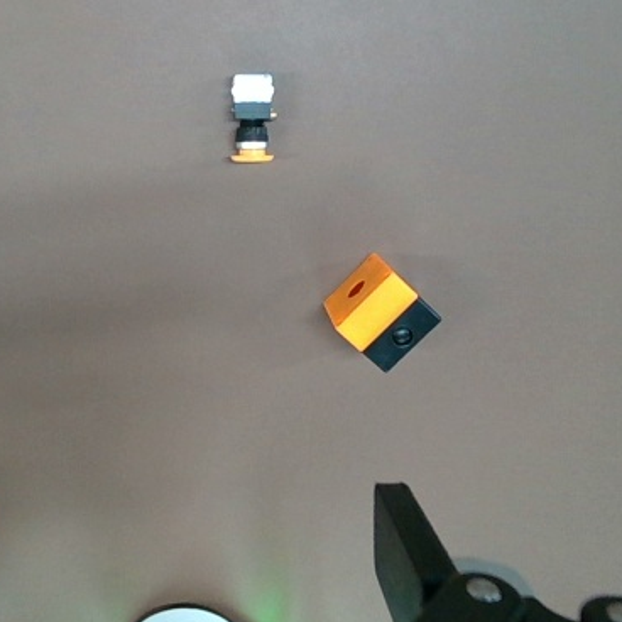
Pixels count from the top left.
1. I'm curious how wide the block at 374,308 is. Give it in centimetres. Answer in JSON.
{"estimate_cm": 8.6}
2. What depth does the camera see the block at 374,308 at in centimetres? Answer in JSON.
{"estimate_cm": 56.7}
